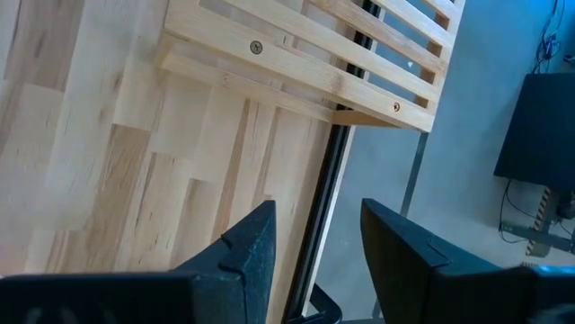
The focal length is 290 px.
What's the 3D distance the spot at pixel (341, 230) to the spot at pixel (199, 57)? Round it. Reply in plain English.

Just about 1.5 m.

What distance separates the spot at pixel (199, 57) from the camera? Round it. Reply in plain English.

Maybe 0.3 m.

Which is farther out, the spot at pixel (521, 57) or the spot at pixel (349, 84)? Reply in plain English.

Looks like the spot at pixel (521, 57).

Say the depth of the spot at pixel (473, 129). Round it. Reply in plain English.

It's roughly 2.2 m from the lens.

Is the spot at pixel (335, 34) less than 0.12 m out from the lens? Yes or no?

No.

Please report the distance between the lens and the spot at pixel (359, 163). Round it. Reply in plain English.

Depth: 1.7 m.

